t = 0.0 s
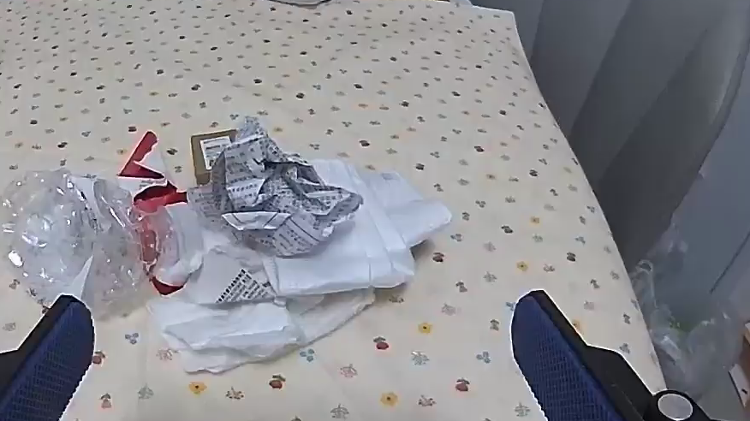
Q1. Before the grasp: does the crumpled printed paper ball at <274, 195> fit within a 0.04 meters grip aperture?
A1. no

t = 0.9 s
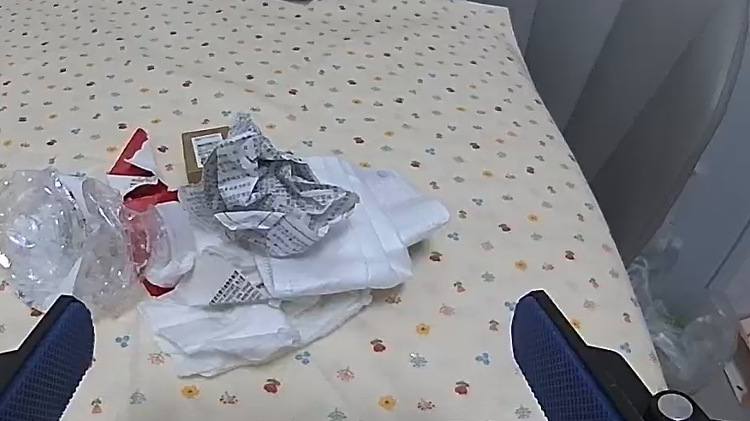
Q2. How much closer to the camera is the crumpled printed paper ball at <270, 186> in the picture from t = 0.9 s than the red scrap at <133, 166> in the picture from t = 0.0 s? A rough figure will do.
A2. 0.11 meters

